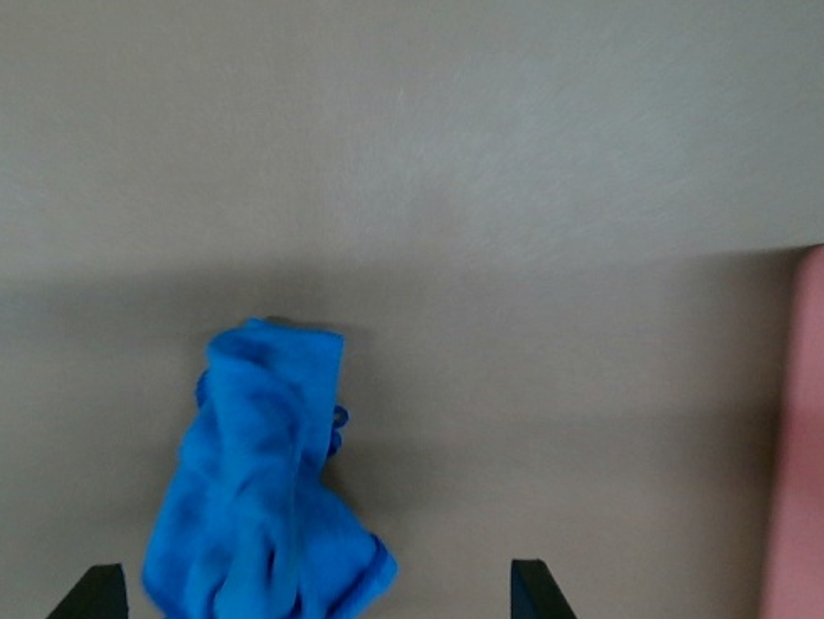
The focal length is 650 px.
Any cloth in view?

yes

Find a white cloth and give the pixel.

There isn't a white cloth in this view.

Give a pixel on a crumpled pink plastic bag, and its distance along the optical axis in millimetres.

I can't see the crumpled pink plastic bag here.

